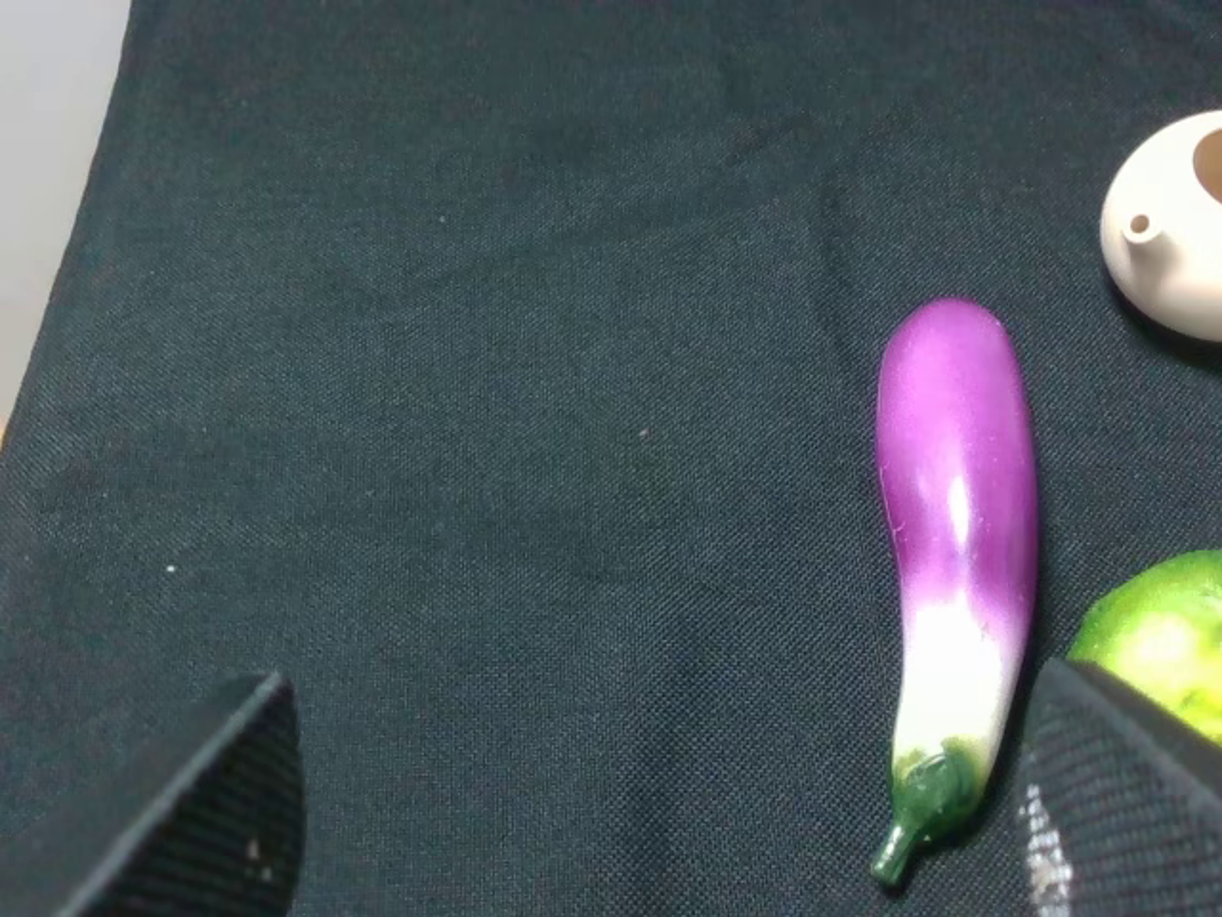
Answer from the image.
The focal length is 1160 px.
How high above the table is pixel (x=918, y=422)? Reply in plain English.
Relative to the table, the height of pixel (x=918, y=422) is 3.6 centimetres.
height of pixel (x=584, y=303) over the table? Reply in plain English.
Relative to the table, the height of pixel (x=584, y=303) is 0.0 centimetres.
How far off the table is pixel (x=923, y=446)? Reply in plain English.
Pixel (x=923, y=446) is 3.5 centimetres above the table.
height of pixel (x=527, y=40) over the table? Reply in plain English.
Relative to the table, the height of pixel (x=527, y=40) is 0.0 centimetres.
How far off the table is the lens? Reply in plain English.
The lens's height over the table is 35.5 centimetres.
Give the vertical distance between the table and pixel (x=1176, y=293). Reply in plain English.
Relative to the table, the height of pixel (x=1176, y=293) is 3.1 centimetres.
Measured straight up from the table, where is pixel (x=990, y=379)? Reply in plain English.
Relative to the table, the height of pixel (x=990, y=379) is 3.8 centimetres.
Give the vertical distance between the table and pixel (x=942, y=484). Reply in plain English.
Pixel (x=942, y=484) is 3.6 centimetres above the table.
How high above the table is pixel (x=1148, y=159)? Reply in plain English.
Relative to the table, the height of pixel (x=1148, y=159) is 4.8 centimetres.
